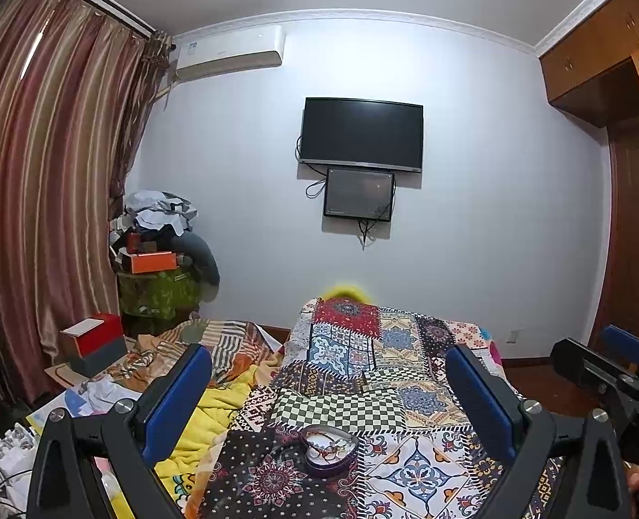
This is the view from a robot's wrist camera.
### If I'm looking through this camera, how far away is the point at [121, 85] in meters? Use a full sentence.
The point at [121, 85] has a depth from the camera of 1.35m.

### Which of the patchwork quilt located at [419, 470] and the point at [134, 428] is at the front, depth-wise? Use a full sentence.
Checking the patchwork quilt located at [419, 470] against the point at [134, 428], the one with less depth is the point at [134, 428].

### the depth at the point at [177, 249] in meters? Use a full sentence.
The point at [177, 249] lies at roughly 1.54m from the camera.

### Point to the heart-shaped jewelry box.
[328, 450]

